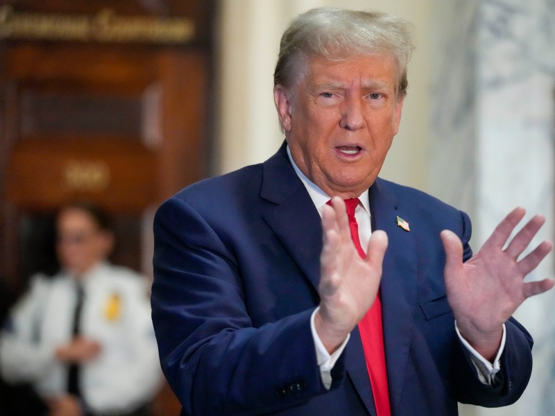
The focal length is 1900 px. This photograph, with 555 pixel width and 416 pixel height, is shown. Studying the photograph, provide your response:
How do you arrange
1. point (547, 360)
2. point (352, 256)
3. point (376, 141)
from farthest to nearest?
point (547, 360) > point (376, 141) > point (352, 256)

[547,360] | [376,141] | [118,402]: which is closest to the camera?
[376,141]

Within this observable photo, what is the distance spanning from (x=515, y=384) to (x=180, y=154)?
21.5 ft

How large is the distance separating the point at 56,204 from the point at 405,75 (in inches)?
246

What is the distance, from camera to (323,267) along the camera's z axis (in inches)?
121

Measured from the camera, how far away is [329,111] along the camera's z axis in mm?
3772

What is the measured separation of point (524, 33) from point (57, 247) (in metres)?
3.70

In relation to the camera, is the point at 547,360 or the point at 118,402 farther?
the point at 118,402

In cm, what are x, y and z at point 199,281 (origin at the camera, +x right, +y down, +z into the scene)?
(-14, 14, 353)

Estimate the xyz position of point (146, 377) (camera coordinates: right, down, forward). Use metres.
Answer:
(-0.63, 0.81, 9.08)

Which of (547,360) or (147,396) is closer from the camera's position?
(547,360)

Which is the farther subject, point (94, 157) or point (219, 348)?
point (94, 157)

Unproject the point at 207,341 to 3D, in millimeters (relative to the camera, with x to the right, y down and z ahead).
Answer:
(-123, 236, 3367)

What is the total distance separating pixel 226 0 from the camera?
9.73 metres

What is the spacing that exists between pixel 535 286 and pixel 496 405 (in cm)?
45

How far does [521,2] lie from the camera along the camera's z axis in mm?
6811

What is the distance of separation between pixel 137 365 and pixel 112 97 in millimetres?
1761

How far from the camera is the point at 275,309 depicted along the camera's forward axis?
3637mm

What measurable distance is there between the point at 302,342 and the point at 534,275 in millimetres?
3708

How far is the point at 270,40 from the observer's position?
8.89 metres

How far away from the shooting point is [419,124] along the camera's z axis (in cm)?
784

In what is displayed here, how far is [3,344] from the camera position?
30.4ft

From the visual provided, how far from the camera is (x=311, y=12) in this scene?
3.87m
